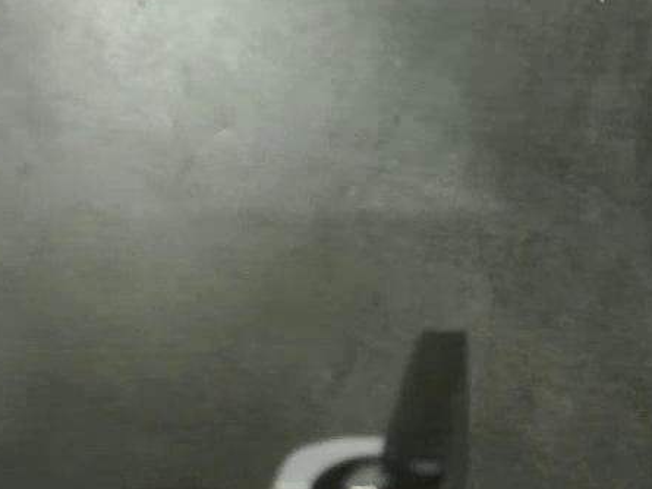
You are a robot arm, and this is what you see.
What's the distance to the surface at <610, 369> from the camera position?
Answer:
The depth is 29.4 centimetres.
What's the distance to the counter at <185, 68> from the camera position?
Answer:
The depth is 32.0 centimetres.
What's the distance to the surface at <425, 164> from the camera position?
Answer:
The depth is 30.4 centimetres.
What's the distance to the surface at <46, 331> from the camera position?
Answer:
The depth is 33.5 centimetres.
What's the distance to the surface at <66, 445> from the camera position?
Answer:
The depth is 33.5 centimetres.
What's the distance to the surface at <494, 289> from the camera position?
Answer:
The depth is 30.1 centimetres.
